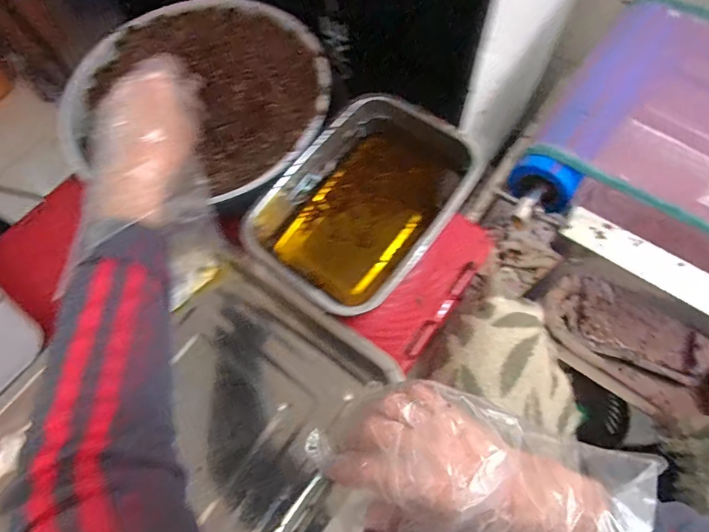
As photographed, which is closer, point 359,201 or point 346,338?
point 346,338

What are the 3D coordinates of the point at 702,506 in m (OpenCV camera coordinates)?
(0.343, 0.237, 0.411)

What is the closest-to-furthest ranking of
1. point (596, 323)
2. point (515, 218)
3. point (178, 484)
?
1. point (178, 484)
2. point (515, 218)
3. point (596, 323)

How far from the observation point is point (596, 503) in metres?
0.26

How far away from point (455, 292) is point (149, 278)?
10.75 inches

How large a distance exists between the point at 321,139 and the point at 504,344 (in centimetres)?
26.1

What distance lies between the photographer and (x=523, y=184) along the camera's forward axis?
460 millimetres

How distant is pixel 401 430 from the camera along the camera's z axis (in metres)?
0.27

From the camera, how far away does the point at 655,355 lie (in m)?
0.61

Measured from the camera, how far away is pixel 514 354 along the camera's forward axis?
0.39m

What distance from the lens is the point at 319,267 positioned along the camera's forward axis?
418mm

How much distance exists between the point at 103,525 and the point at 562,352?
1.839 feet

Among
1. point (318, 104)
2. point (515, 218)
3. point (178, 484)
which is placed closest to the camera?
point (178, 484)

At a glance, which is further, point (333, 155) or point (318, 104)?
point (333, 155)

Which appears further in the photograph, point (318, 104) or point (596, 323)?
point (596, 323)

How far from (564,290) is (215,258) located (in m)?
0.50

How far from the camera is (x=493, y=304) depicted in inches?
16.13

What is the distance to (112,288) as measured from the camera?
0.889 feet

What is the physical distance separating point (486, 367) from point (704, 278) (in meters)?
0.23

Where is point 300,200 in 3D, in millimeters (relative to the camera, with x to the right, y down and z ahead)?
(-57, -69, 435)

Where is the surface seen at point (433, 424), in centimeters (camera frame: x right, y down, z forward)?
(5.2, 10.5, 27.6)

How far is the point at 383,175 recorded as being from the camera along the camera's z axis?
0.45 metres

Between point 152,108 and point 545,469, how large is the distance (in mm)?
387
